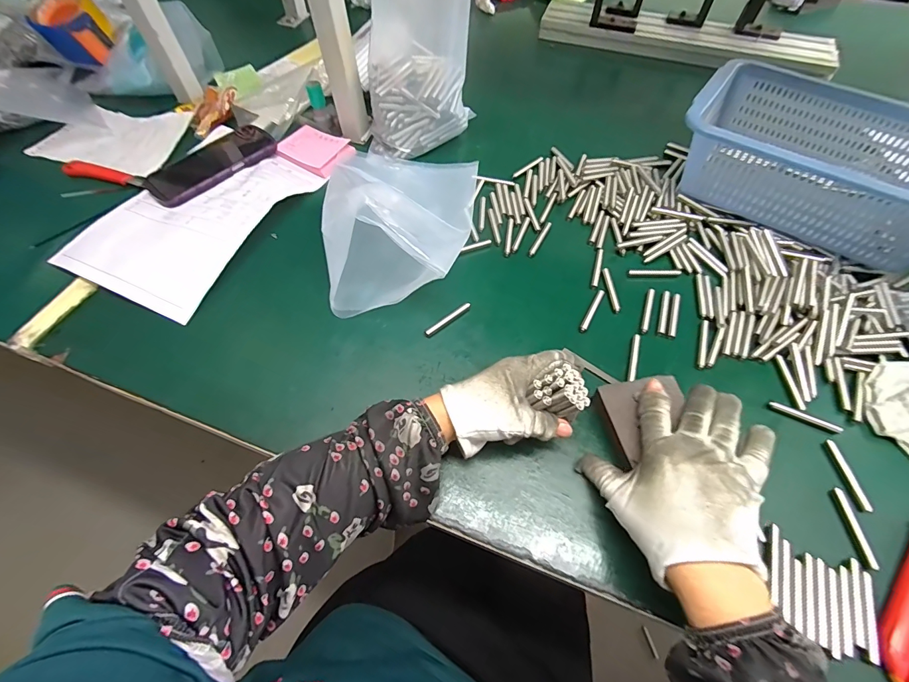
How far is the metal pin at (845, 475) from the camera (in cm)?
33.9
